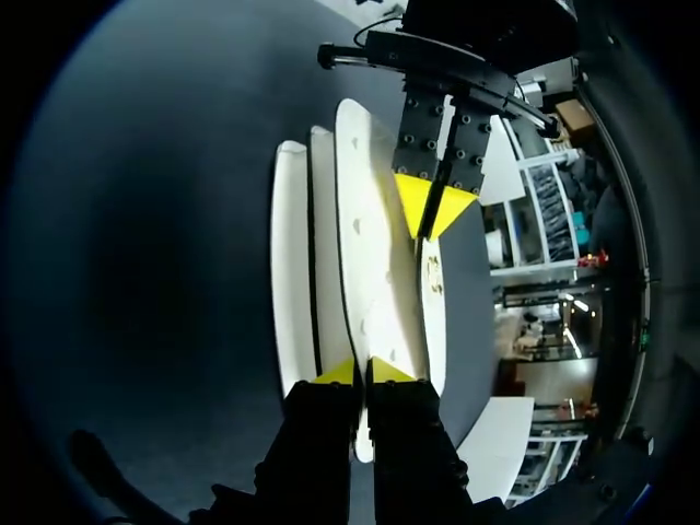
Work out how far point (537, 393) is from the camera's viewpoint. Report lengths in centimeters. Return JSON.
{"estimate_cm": 272.7}
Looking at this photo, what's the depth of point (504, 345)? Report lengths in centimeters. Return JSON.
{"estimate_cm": 350.3}
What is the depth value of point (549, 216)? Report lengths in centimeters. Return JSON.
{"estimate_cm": 178.2}
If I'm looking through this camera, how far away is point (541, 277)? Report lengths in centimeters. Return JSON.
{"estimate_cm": 202.9}
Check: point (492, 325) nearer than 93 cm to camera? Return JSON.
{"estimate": true}
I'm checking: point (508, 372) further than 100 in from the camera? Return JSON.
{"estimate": true}
